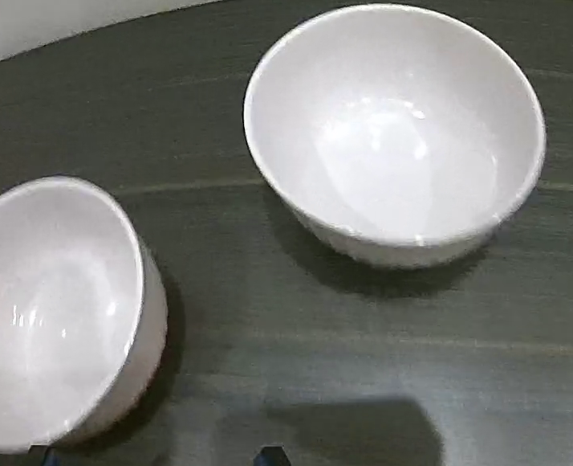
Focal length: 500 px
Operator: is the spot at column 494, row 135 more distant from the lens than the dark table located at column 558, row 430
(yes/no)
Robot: yes
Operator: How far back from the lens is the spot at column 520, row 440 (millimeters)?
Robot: 180 mm
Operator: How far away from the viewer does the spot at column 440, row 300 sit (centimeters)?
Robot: 21.5 cm
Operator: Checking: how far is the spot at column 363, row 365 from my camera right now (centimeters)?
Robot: 20.6 cm
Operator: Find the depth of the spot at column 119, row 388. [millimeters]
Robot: 165 mm
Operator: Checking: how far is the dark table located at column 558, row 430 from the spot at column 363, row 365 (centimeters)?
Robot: 9.5 cm
